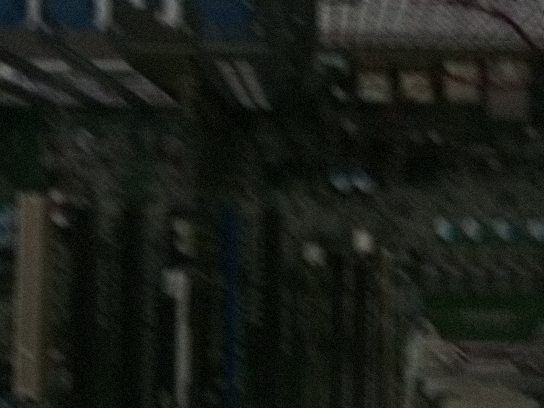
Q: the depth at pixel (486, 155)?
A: 30.4cm.
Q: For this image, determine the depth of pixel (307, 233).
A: 31.0cm.
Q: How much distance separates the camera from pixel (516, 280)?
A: 29.8cm.
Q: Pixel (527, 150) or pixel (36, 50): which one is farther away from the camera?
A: Pixel (527, 150).
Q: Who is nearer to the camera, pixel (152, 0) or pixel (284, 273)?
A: Pixel (152, 0).
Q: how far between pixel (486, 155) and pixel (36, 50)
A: 18.9cm.
